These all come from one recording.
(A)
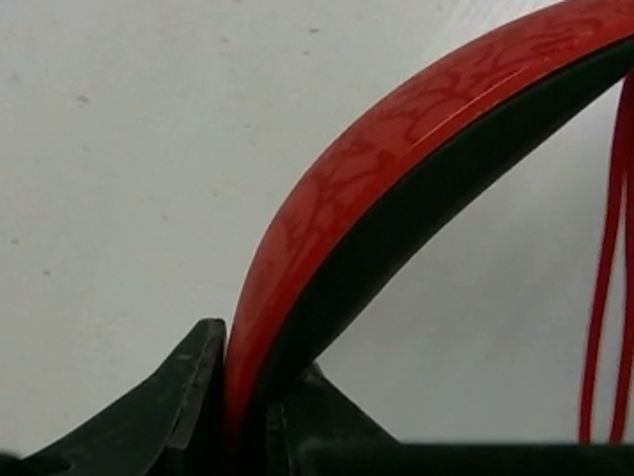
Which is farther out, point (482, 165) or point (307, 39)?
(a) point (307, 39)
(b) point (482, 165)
a

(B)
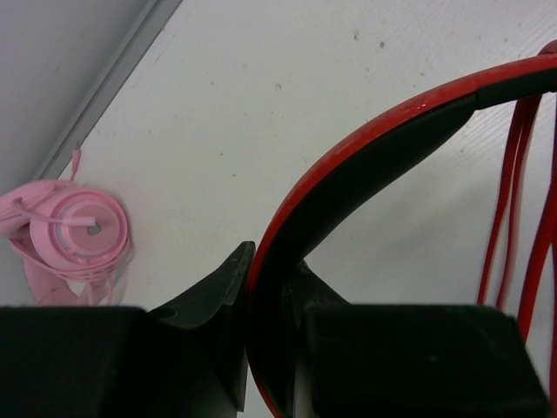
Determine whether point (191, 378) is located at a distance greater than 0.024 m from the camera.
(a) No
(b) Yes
b

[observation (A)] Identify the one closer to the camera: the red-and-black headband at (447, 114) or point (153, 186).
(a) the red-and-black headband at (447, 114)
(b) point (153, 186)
a

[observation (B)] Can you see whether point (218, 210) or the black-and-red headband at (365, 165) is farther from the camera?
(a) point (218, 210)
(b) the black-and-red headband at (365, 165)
a

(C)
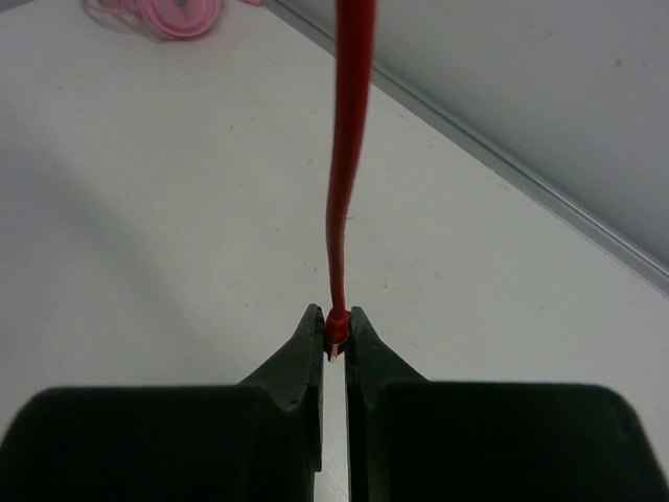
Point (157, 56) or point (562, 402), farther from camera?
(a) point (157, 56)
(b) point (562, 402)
a

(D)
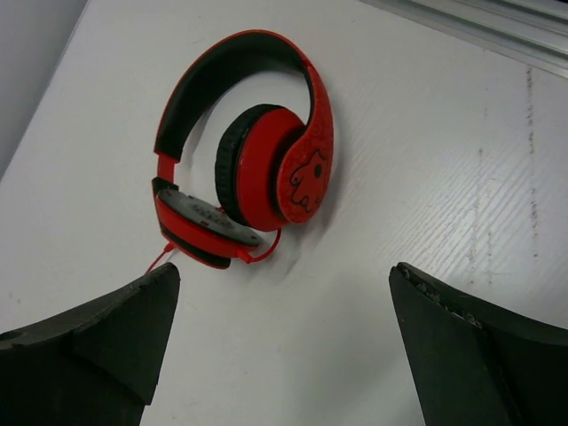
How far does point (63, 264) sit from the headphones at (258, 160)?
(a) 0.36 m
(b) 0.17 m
a

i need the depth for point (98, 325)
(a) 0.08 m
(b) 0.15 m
a

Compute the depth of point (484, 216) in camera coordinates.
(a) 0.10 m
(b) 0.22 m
b

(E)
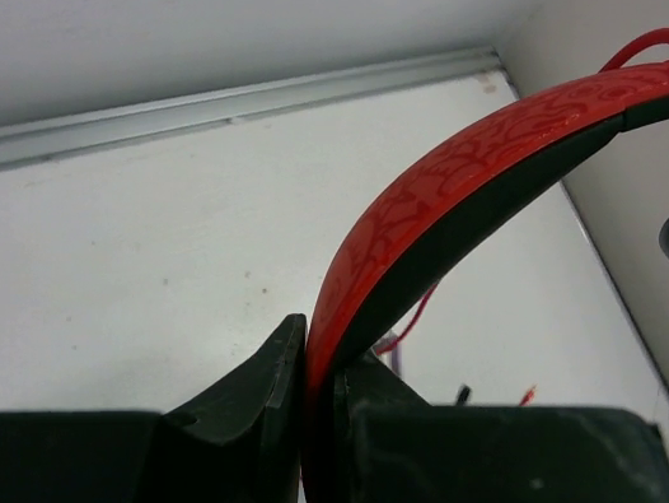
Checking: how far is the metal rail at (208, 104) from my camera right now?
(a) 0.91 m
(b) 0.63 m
b

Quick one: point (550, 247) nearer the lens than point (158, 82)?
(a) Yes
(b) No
b

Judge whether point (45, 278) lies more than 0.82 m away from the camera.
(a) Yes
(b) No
b

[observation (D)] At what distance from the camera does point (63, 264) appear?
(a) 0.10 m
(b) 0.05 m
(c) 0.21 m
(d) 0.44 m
d

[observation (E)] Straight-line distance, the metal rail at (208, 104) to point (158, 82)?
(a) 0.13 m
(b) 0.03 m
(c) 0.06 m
c

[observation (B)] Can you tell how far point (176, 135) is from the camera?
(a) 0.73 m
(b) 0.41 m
b

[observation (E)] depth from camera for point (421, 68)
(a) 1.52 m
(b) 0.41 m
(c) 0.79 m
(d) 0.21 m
c

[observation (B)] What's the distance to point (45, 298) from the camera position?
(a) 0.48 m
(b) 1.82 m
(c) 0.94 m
a

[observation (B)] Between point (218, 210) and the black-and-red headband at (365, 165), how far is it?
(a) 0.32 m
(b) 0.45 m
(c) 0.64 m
a

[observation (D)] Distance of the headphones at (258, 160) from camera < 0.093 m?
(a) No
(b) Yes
a

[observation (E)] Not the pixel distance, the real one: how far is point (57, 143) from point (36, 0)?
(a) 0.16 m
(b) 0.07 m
a

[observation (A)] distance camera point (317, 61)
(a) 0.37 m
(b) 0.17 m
a

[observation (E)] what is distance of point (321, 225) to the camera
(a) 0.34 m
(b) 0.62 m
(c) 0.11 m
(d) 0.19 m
b

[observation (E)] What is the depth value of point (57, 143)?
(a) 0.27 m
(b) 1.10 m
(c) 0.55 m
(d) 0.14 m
c

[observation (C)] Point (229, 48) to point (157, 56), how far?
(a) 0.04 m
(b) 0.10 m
b

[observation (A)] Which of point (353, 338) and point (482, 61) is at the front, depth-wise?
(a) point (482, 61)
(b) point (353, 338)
a

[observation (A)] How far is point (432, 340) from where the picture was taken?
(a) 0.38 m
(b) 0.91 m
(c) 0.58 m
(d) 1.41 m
a

